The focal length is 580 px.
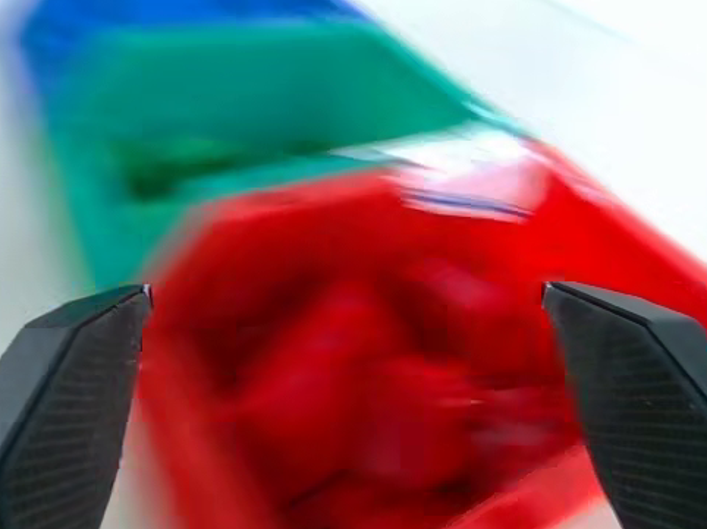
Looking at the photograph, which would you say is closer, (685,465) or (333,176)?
(685,465)

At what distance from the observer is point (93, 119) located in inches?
9.51

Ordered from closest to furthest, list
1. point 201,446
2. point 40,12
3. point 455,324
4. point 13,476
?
1. point 13,476
2. point 201,446
3. point 455,324
4. point 40,12

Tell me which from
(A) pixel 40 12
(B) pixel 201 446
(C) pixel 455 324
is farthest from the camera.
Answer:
(A) pixel 40 12

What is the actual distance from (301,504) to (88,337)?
0.337 feet

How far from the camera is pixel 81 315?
0.076m

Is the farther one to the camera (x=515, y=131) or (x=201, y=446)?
(x=515, y=131)

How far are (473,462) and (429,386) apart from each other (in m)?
0.025

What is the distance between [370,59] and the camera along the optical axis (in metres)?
0.299

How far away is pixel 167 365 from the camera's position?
0.168 metres

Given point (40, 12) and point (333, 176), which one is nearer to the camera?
point (333, 176)

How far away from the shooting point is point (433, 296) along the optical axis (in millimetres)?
203

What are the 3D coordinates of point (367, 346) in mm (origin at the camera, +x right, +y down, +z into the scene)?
(4, 24, 169)

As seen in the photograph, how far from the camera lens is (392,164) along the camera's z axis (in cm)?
19.8

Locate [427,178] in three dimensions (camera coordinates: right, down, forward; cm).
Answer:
(2.5, -2.9, 19.8)

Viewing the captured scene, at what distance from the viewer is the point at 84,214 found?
21.3cm

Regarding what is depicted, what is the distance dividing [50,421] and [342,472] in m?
0.115

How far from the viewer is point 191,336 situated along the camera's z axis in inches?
7.02

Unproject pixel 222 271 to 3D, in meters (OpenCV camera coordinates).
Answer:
(-0.039, 0.002, 0.172)

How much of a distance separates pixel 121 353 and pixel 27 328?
0.016 metres

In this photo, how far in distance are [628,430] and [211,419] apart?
111 mm

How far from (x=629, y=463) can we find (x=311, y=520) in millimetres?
98

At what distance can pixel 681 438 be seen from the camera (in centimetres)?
6.9
